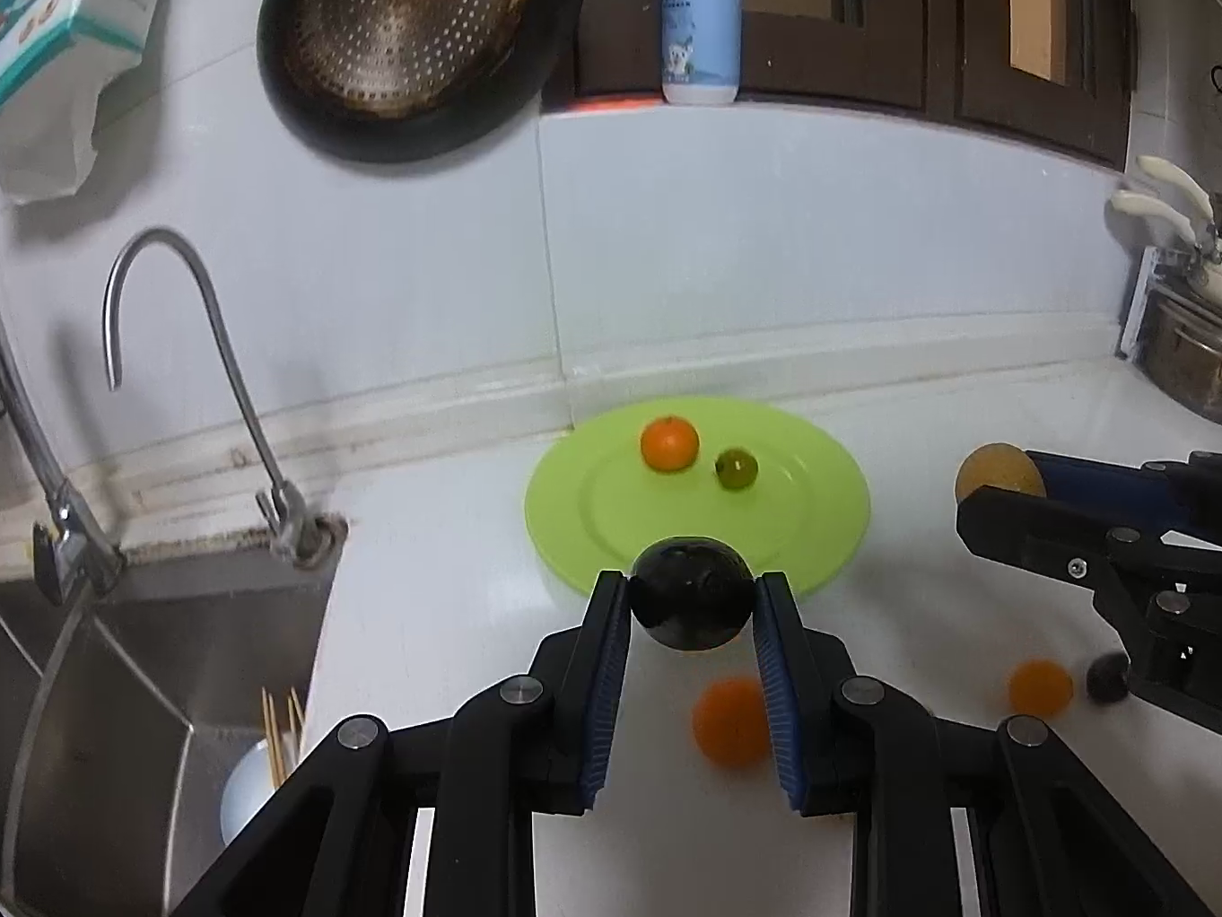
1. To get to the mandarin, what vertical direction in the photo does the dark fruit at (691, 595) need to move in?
up
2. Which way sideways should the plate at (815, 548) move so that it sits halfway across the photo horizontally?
left
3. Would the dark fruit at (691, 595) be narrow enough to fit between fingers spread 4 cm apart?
yep
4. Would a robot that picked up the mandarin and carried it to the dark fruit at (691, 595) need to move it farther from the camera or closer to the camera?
closer
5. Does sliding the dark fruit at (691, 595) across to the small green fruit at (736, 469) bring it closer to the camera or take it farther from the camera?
farther
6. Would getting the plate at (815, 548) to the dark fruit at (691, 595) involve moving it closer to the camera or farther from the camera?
closer
